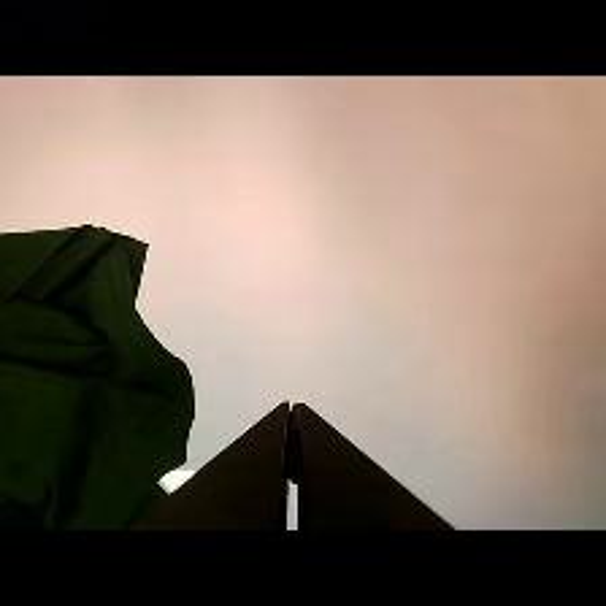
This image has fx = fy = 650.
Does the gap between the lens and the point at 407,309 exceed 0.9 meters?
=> no
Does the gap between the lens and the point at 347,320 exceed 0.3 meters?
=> yes
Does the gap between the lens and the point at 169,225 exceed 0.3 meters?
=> yes
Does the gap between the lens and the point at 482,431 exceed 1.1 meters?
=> no
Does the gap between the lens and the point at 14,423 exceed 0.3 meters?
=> yes
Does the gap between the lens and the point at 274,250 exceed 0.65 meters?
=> no
